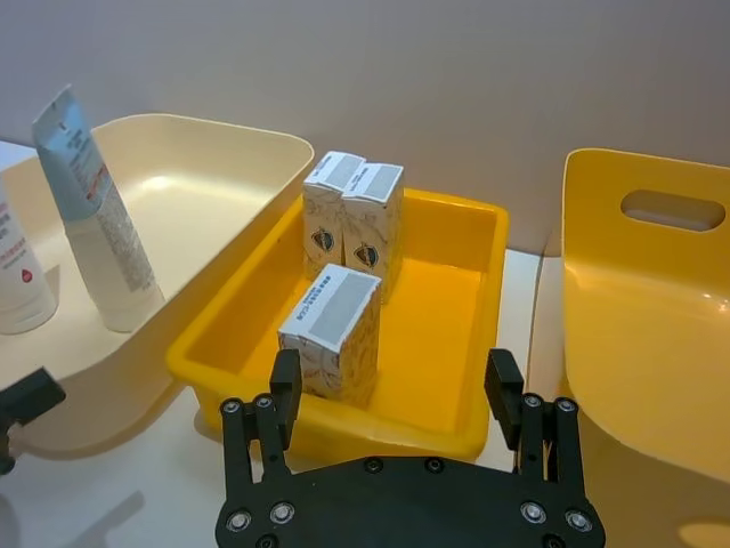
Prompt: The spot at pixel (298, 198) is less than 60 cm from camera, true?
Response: Yep

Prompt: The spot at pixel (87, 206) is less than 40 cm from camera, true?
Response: Yep

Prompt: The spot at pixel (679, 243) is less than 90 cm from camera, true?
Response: Yep

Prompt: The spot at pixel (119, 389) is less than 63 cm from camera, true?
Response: Yep

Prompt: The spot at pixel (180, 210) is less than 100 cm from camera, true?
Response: Yep

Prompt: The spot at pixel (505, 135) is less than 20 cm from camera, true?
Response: Nope

